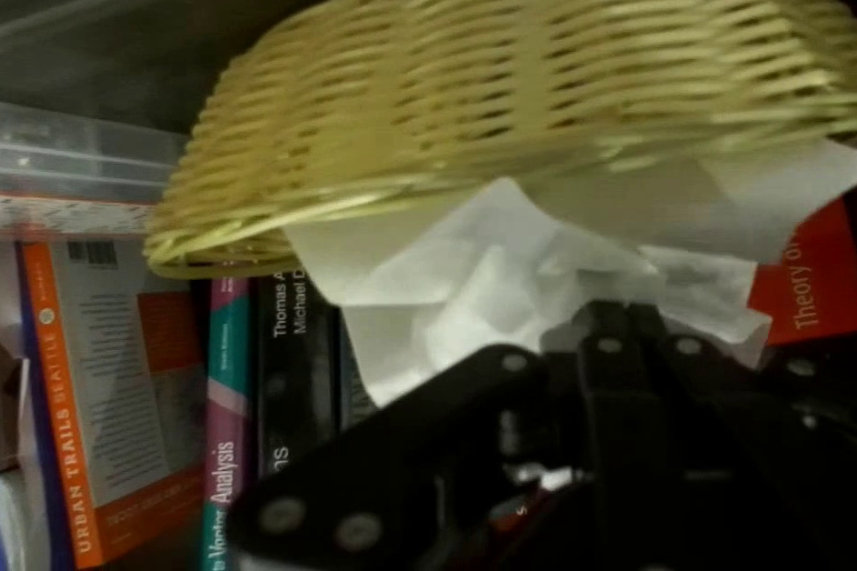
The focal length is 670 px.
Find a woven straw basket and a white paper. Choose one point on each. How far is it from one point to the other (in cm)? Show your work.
Woven straw basket: at (626, 42), depth ≈ 13.7 cm
White paper: at (461, 274), depth ≈ 15.9 cm
Offset in the image plane ≈ 6.0 cm
Depth offset = 15.9 − 13.7 = 2.2 cm
Straight-line distance = √(offset in the image plane² + depth offset²) = √(6.0² + 2.2²) = 6.4 cm
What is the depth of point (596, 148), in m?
0.129
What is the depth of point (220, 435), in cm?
34.4
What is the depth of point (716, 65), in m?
0.135
